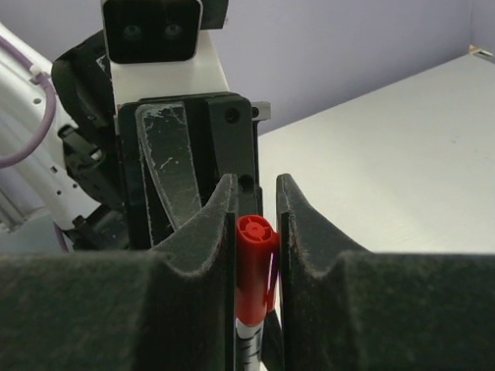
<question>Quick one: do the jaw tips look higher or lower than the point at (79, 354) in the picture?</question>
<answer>higher</answer>
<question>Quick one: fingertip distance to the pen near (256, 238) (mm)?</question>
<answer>36</answer>
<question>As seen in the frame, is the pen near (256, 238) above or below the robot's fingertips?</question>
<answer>below</answer>
